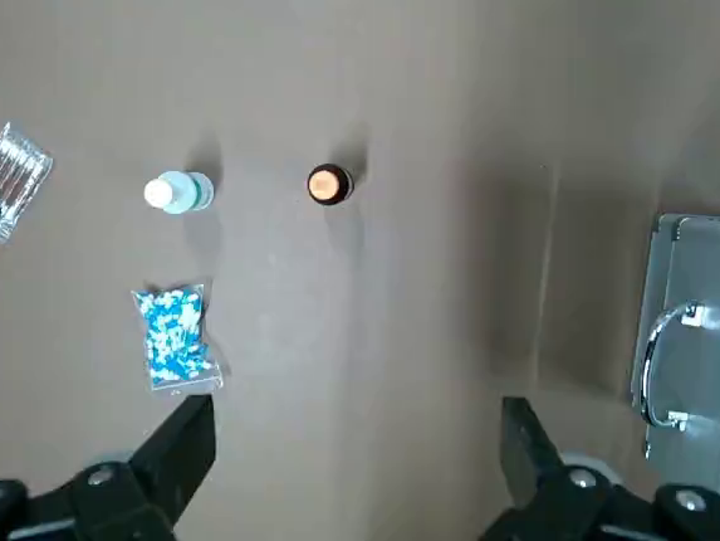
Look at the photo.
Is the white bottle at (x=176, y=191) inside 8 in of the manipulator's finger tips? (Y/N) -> N.
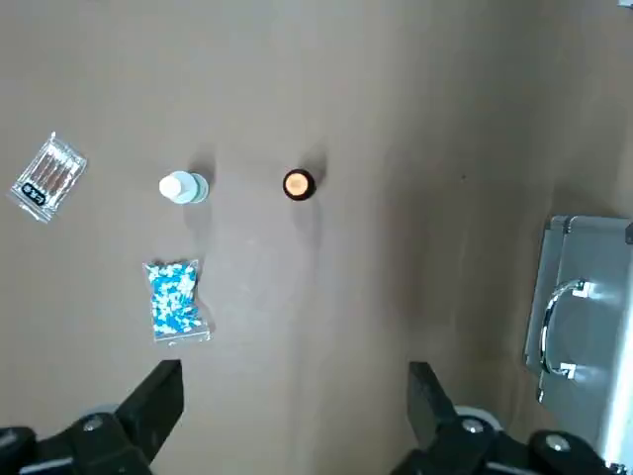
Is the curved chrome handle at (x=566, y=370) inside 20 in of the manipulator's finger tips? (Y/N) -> Y.
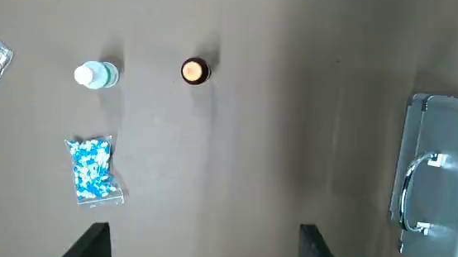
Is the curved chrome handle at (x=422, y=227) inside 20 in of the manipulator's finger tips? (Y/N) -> Y.
